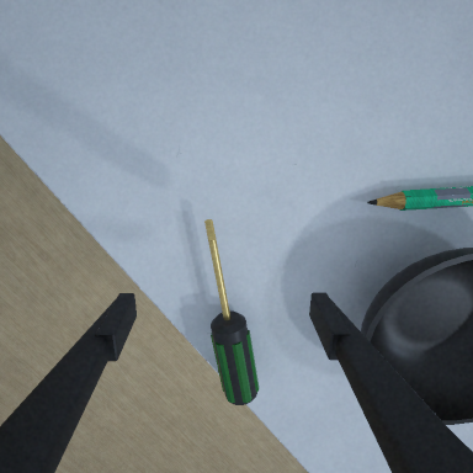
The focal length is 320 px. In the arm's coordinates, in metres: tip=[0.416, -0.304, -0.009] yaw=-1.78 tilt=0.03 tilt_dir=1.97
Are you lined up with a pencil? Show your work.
Pencil: at (462, 196)
Spot straight below the gripper: (225, 245)
Offset right in the picture ≈ 0.113 m
Offset up in the picture ≈ 0.031 m
Picture right, in the arm's axes = (cos(yaw), sin(yaw)) = (cos(-1.78), sin(-1.78)) = (-0.208, -0.978)
Picture up, in the arm's axes = (-sin(yaw), cos(yaw)) = (0.978, -0.208)
Move = offset right · picture right + offset up · picture up = 0.113 · (-0.208, -0.978) + 0.031 · (0.978, -0.208) = (0.007, -0.117) m
Goal = tip + move = (0.416, -0.304) + (0.007, -0.117) = (0.423, -0.421) m
Distance to move = √(0.007² + (-0.117)²) = 0.117 m
Lined up (within 0.02 m)? 0.117 ≥ 0.02, so no
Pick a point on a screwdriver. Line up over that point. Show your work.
Screwdriver: at (232, 340)
Spot straight below the gripper: (225, 245)
Offset right in the picture ≈ 0.004 m
Offset up in the picture ≈ -0.046 m
Picture right, in the arm's axes = (cos(yaw), sin(yaw)) = (cos(-1.78), sin(-1.78)) = (-0.208, -0.978)
Picture up, in the arm's axes = (-sin(yaw), cos(yaw)) = (0.978, -0.208)
Move = offset right · picture right + offset up · picture up = 0.004 · (-0.208, -0.978) + (-0.046) · (0.978, -0.208) = (-0.046, 0.006) m
Goal = tip + move = (0.416, -0.304) + (-0.046, 0.006) = (0.370, -0.298) m
Distance to move = √((-0.046)² + 0.006²) = 0.046 m
Lined up before moving (within 0.02 m)? 0.046 ≥ 0.02, so no
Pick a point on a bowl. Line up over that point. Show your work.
Bowl: at (463, 330)
Spot straight below the gripper: (225, 245)
Offset right in the picture ≈ 0.138 m
Offset up in the picture ≈ -0.049 m
Picture right, in the arm's axes = (cos(yaw), sin(yaw)) = (cos(-1.78), sin(-1.78)) = (-0.208, -0.978)
Picture up, in the arm's axes = (-sin(yaw), cos(yaw)) = (0.978, -0.208)
Move = offset right · picture right + offset up · picture up = 0.138 · (-0.208, -0.978) + (-0.049) · (0.978, -0.208) = (-0.077, -0.125) m
Goal = tip + move = (0.416, -0.304) + (-0.077, -0.125) = (0.339, -0.429) m
Distance to move = √((-0.077)² + (-0.125)²) = 0.147 m
Lined up before moving (within 0.02 m)? 0.147 ≥ 0.02, so no
